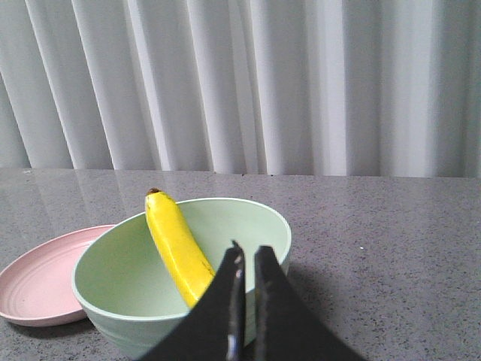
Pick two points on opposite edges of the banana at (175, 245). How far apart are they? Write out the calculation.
True size ≈ 3.8 cm
Endpoints: (160, 254), (193, 236)
Size in pixels = √((193 − 160)² + (254 − 236)²) = 38 px
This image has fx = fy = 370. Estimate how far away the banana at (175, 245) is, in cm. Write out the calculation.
Depth = focal length × true size / size in pixels = 370 × 3.8 / 38 = 37.0 cm
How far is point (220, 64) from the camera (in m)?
0.725
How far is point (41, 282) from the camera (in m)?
0.483
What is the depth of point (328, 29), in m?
0.634
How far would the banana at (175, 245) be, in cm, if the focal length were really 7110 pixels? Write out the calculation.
Depth = focal length × true size / size in pixels = 7110 × 3.8 / 38 = 711.0 cm
